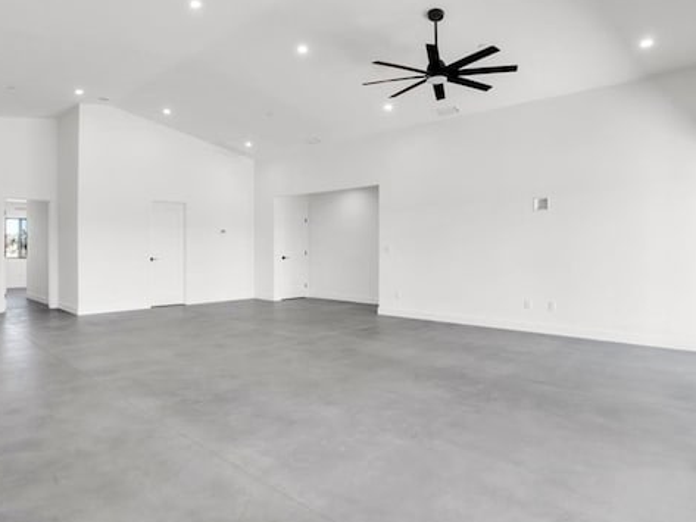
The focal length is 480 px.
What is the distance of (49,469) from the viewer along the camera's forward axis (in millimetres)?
2590

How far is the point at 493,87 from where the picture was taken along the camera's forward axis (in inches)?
262

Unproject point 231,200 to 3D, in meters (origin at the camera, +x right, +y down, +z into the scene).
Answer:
(-2.69, -1.39, 10.92)

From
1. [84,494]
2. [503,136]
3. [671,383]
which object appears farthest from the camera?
[503,136]

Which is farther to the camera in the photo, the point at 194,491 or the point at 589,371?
the point at 589,371

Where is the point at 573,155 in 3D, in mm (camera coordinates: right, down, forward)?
(3035, -1438, 6696)

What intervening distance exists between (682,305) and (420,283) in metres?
3.63

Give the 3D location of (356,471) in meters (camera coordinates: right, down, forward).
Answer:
(0.04, 1.17, 2.69)

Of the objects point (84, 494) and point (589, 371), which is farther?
point (589, 371)

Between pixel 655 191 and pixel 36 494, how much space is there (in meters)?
6.78

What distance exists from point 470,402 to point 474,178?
4.55m

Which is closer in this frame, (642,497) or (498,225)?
(642,497)

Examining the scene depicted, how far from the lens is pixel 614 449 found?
10.1 ft

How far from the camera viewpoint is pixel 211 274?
10621 millimetres

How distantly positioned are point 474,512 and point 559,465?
2.63ft

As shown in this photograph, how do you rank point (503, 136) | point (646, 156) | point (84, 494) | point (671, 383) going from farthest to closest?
point (503, 136), point (646, 156), point (671, 383), point (84, 494)

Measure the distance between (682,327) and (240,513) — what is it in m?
5.80

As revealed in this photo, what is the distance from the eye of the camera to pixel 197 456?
282 cm

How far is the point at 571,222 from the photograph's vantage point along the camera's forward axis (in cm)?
668

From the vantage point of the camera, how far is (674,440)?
10.6ft

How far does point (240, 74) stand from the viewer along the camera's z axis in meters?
6.90

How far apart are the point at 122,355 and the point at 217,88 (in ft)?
14.4

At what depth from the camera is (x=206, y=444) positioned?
2.99 meters
